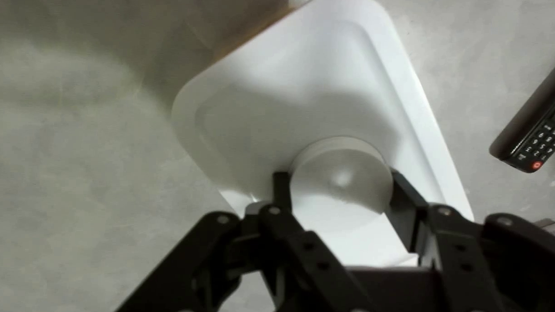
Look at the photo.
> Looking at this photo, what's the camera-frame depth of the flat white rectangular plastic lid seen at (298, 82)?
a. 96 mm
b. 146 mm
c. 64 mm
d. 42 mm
b
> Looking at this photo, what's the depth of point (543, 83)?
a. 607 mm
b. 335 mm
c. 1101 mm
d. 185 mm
b
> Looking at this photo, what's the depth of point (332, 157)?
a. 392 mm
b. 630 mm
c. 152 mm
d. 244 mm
c
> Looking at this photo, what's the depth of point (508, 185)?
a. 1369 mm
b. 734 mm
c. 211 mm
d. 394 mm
d
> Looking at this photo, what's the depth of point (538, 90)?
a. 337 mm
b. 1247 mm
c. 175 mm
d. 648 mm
a
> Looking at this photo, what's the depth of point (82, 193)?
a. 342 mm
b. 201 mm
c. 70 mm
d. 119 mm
a
